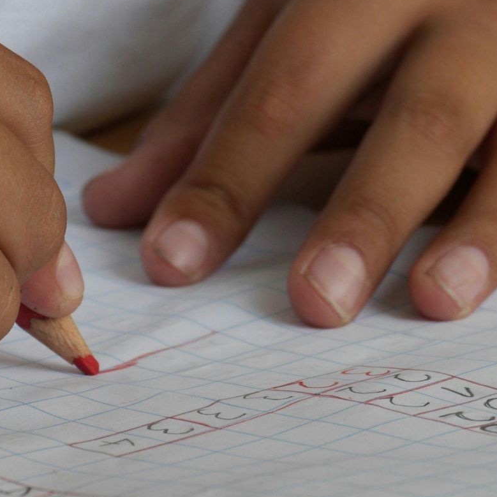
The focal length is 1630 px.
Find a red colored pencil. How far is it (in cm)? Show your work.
Position in the image: (59, 338)
Endpoints: (20, 309), (99, 367)
Apparent size = sqrt((99 - 20)**2 + (367 - 309)**2) = 98 px
True size ~ 1.6 cm
Distance = focal length * true size / apparent size = 1630 * 1.6 / 98 = 26.6 cm
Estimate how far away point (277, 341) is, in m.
0.28
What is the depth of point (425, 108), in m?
0.31
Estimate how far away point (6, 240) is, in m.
0.25
